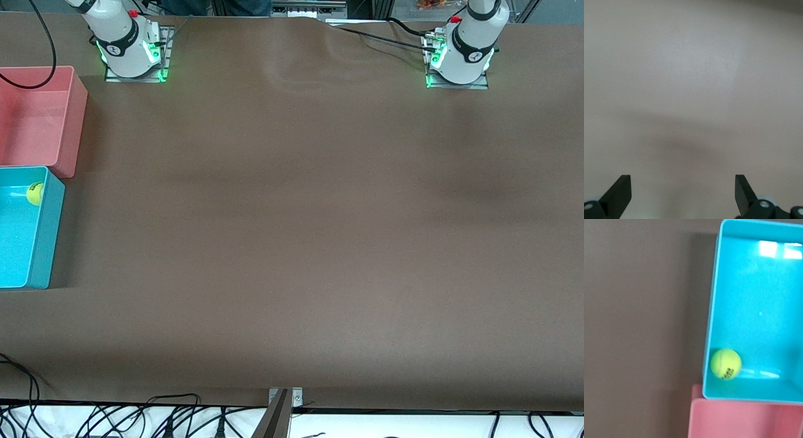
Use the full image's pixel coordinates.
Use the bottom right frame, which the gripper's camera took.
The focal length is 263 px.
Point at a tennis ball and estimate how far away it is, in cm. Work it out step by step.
Position in the image: (726, 365)
Edge pixels: (725, 348), (725, 380)
Span in the image = 380 - 348 = 32 px
Physical span: about 6.6 cm
Depth = focal length * physical span / span in the image = 263 * 6.6 / 32 = 54.2 cm
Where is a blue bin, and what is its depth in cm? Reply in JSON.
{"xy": [782, 311], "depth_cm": 56.4}
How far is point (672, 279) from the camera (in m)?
0.531
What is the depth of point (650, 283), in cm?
53.1
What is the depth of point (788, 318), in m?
0.570
